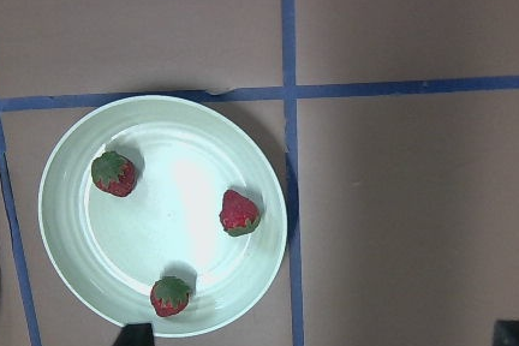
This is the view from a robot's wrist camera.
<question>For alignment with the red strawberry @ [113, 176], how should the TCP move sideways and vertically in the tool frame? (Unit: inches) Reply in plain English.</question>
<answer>Depth aside, aligning with the red strawberry @ [113, 176] needs a move of 5.7 inches left and 0.0 inches up.</answer>
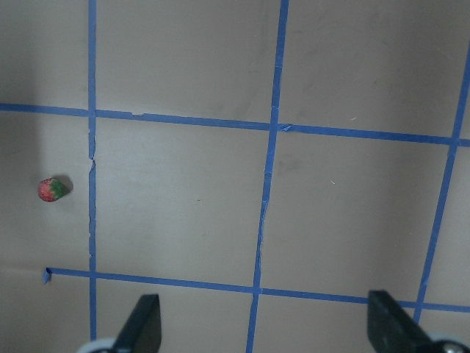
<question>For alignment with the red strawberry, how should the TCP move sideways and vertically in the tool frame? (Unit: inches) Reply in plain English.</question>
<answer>Depth aside, aligning with the red strawberry needs a move of 10.3 inches left and 0.4 inches up.</answer>
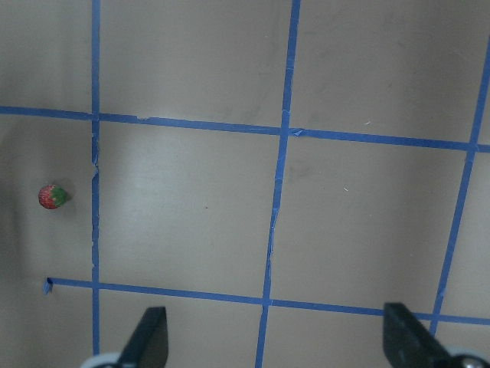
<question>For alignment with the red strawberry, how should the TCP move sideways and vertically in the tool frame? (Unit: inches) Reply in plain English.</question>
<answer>Depth aside, aligning with the red strawberry needs a move of 10.4 inches left and 0.5 inches up.</answer>
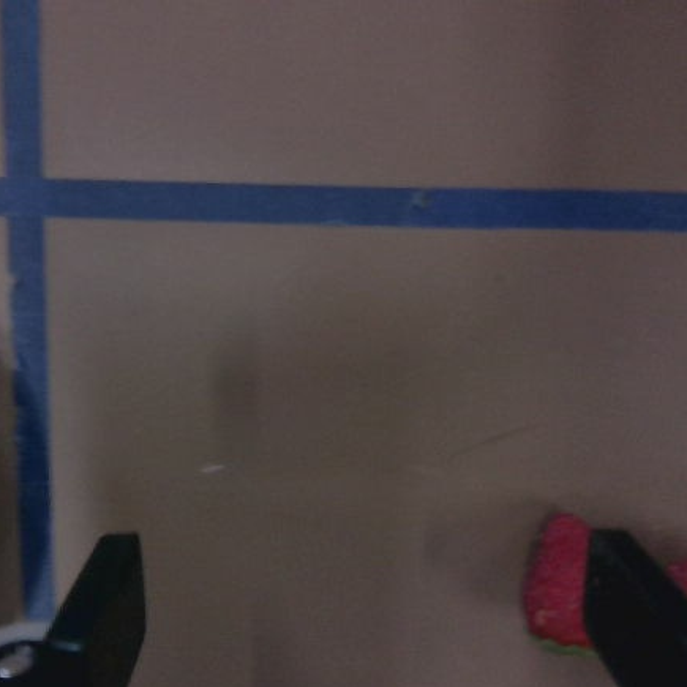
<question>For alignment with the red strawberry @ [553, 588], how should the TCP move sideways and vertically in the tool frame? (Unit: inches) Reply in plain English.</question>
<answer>Depth aside, aligning with the red strawberry @ [553, 588] needs a move of 2.0 inches right and 0.9 inches down.</answer>
